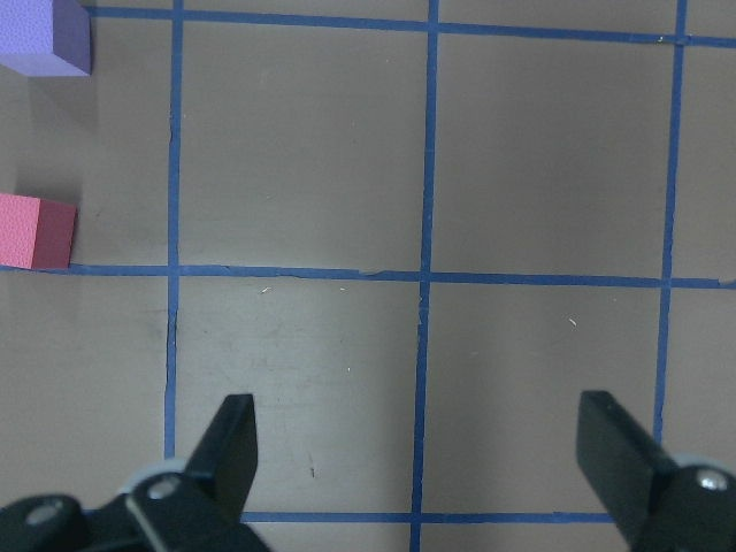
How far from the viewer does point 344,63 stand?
50.8 centimetres

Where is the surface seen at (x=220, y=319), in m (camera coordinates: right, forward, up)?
(-0.150, 0.513, -0.043)

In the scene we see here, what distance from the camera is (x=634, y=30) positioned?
52.0 centimetres

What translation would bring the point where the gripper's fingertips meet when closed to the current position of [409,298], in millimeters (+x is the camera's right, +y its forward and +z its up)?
(20, 361, 15)

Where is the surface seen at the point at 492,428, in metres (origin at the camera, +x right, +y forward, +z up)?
(0.114, 0.530, -0.152)

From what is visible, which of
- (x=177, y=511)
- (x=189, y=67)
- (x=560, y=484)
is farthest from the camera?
(x=560, y=484)

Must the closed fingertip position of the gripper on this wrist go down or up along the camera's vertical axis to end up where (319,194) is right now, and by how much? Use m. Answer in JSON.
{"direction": "up", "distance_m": 0.114}

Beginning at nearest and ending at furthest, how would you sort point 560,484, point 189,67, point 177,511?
point 177,511 < point 189,67 < point 560,484

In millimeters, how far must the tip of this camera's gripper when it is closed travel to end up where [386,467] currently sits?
397

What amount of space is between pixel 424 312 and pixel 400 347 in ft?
0.14

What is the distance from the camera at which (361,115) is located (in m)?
0.51

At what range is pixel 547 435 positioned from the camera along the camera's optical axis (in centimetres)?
53.3

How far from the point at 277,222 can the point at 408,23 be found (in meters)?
0.23

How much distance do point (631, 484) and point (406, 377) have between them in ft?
1.36

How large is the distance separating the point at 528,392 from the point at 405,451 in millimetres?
134

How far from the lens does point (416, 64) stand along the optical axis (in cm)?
51.1

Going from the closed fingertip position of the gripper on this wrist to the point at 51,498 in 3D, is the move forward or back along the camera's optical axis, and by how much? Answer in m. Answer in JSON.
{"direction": "back", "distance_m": 0.063}

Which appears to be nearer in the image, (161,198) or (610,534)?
(161,198)

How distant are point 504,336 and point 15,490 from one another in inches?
19.38

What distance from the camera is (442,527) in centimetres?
53.2

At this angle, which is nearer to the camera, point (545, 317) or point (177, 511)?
point (177, 511)

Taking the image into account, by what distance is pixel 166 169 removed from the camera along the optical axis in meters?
0.51

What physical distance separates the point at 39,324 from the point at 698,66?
2.235ft

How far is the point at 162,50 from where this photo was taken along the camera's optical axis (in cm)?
50.0

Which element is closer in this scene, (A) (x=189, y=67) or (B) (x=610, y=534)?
(A) (x=189, y=67)

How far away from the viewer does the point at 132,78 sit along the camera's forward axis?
0.50 meters

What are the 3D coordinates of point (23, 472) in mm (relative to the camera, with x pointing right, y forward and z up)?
(-337, 510, -189)
